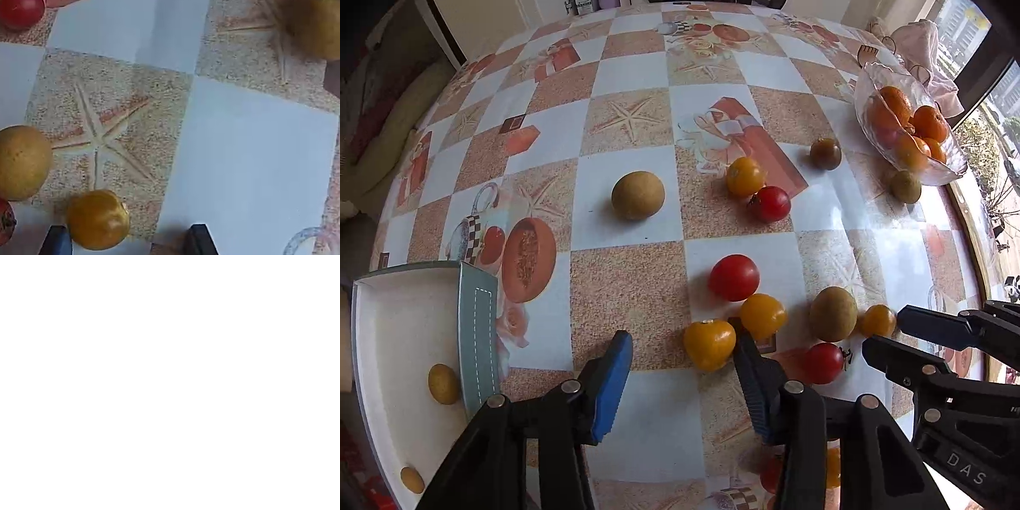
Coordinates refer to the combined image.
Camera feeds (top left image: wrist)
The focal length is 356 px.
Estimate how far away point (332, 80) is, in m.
0.128
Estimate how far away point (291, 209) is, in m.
0.125
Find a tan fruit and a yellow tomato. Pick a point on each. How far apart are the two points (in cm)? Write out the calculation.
Tan fruit: at (321, 24), depth ≈ 11.1 cm
Yellow tomato: at (98, 218), depth ≈ 11.7 cm
Gap in the image plane ≈ 10.7 cm
Depth gap = 11.7 - 11.1 = 0.6 cm
Straight-line distance = sqrt(gap in the image plane^2 + depth gap^2) = sqrt(10.7^2 + 0.6^2) = 10.7 cm
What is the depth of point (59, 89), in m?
0.142
